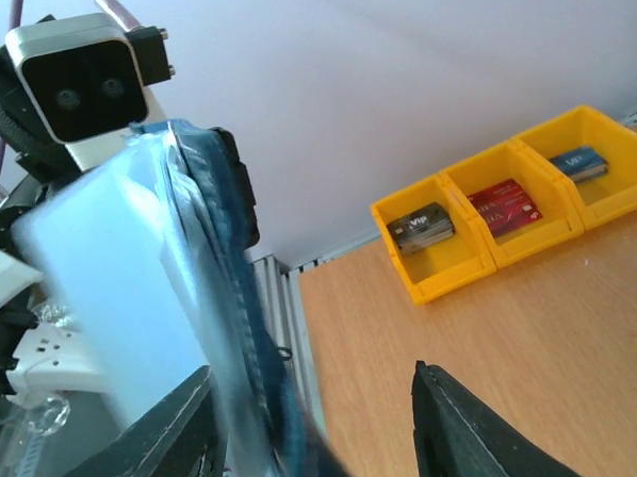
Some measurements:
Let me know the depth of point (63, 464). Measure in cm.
66.5 centimetres
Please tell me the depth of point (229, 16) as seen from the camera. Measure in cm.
54.2 centimetres
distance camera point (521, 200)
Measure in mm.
641 millimetres
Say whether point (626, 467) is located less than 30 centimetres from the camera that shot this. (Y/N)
N
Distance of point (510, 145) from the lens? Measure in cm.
63.6 centimetres
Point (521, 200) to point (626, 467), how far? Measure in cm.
37.3 centimetres
